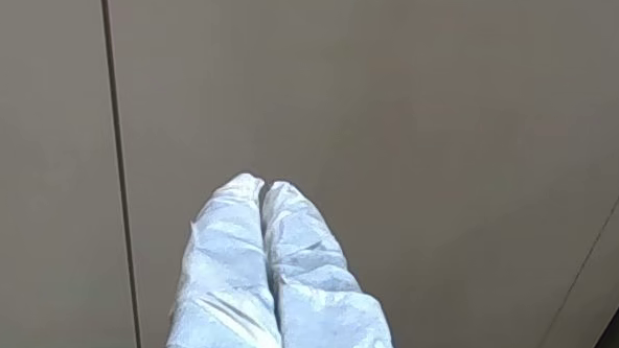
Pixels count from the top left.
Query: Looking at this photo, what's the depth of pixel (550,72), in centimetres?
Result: It's 63.9 centimetres away.
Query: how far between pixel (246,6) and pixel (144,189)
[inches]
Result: Somewhere around 7.7 inches.
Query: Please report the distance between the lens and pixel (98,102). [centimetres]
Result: It's 55.9 centimetres away.
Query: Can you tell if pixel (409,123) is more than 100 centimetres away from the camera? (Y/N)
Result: N
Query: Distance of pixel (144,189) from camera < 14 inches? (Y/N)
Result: N
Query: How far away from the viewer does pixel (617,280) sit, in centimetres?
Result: 85.6 centimetres or so.
